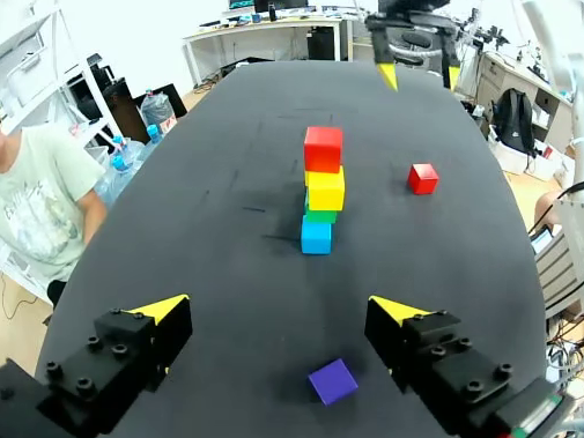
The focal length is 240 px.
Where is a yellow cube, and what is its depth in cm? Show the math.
Position in the image: (326, 187)
Endpoints: (324, 172), (328, 210)
Size in the image = √((328 - 324)² + (210 - 172)²) = 38 px
True size ≈ 3.4 cm
Depth = focal length × true size / size in the image = 240 × 3.4 / 38 = 21.5 cm
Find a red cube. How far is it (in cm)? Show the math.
Position in the image: (324, 141)
Endpoints: (304, 150), (341, 150)
Size in the image = 341 - 304 = 37 px
True size ≈ 3.1 cm
Depth = focal length × true size / size in the image = 240 × 3.1 / 37 = 20.1 cm
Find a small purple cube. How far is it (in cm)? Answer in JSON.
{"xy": [333, 381], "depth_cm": 15.4}
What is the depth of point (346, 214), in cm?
28.8
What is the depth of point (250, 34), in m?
2.537
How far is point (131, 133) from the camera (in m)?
1.558
